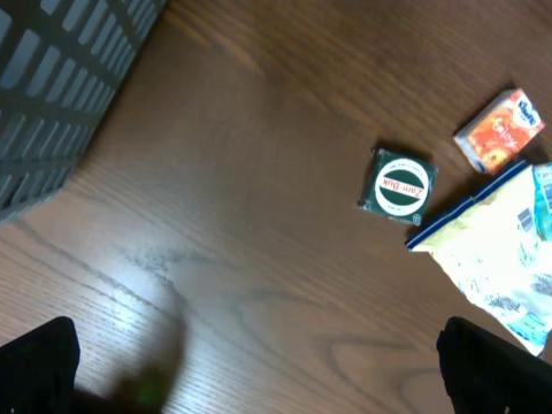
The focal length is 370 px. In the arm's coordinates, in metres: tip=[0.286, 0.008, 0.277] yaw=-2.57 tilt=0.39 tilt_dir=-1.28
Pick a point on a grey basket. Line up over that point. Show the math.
Grey basket: at (37, 62)
Going straight down, the gripper lands at: (222, 216)
Error right in the picture: about -0.089 m
Error up in the picture: about 0.092 m
Picture right, in the arm's axes = (cos(yaw), sin(yaw)) = (cos(-2.57), sin(-2.57)) = (-0.841, -0.541)
Picture up, in the arm's axes = (-sin(yaw), cos(yaw)) = (0.541, -0.841)
Move = error right * picture right + error up * picture up = -0.089 * (-0.841, -0.541) + 0.092 * (0.541, -0.841) = (0.125, -0.029) m
New position = tip + move = (0.286, 0.008) + (0.125, -0.029) = (0.411, -0.021) m
Distance to move = sqrt(0.125^2 + (-0.029)^2) = 0.128 m
Lined up before the move (within 0.02 m)? 0.128 >= 0.02, so no
